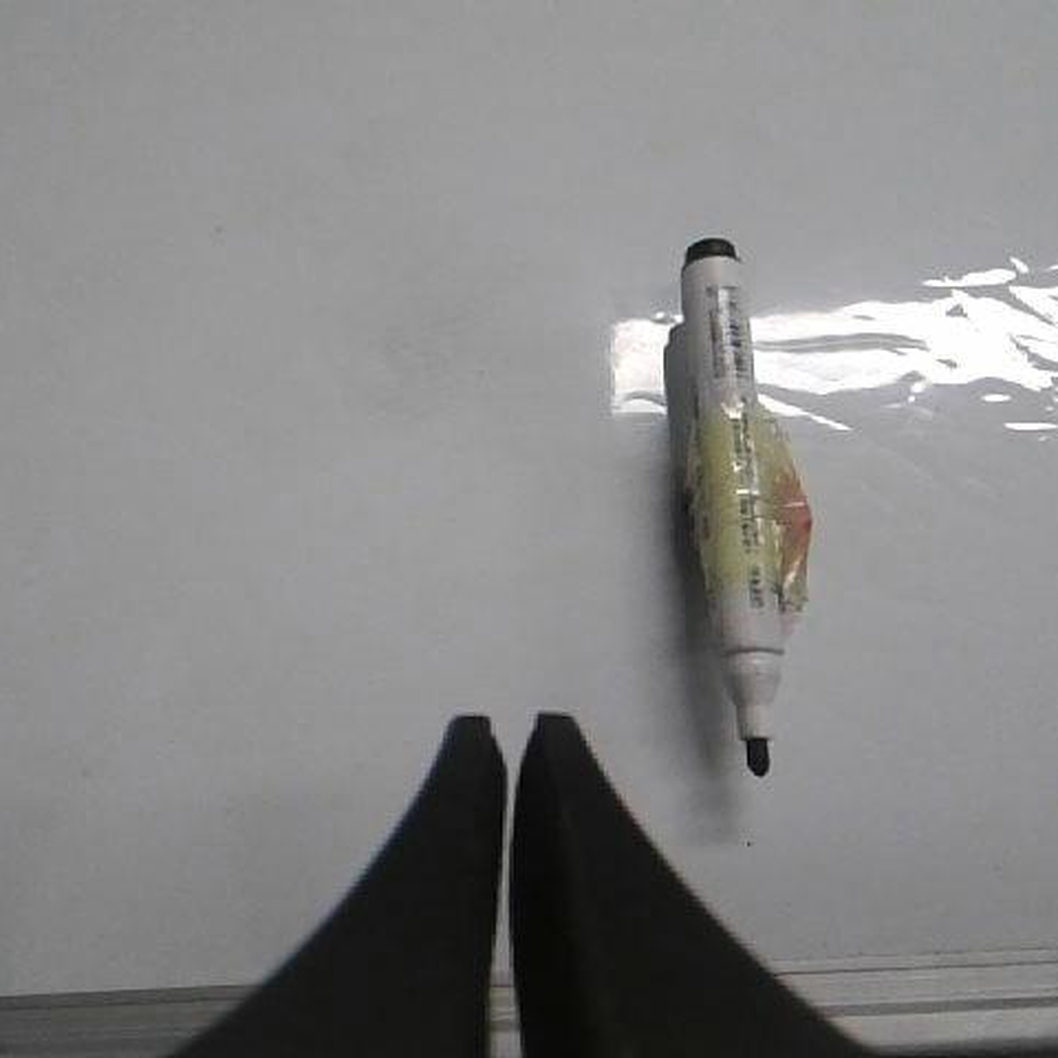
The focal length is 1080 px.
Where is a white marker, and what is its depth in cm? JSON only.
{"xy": [752, 519], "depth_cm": 24.9}
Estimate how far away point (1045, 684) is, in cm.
25.5
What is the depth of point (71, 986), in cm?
24.3
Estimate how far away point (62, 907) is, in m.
0.25
